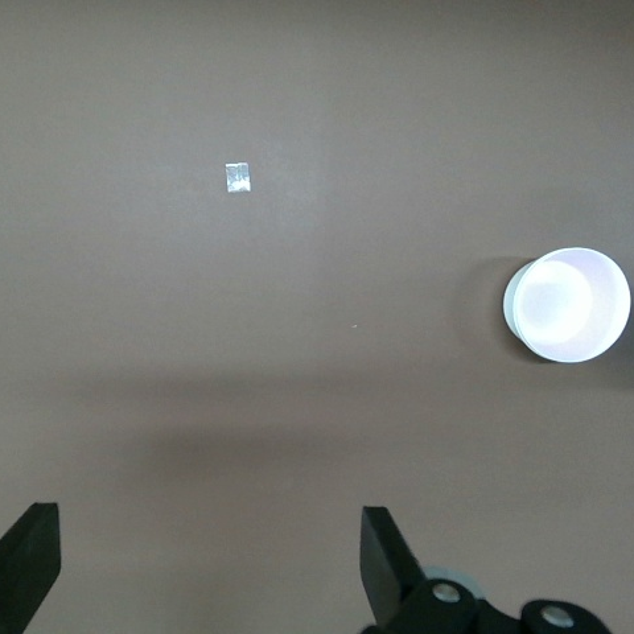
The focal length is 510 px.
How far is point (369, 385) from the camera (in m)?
0.577
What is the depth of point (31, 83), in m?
0.538
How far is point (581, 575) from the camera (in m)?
0.604
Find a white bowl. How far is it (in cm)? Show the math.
Pixel: (567, 300)
Opposite edges: (514, 333), (625, 278)
Apparent span = sqrt((625 - 514)^2 + (333 - 278)^2) = 124 px
Actual span: about 12.4 cm
Depth = focal length * actual span / apparent span = 510 * 12.4 / 124 = 51.0 cm
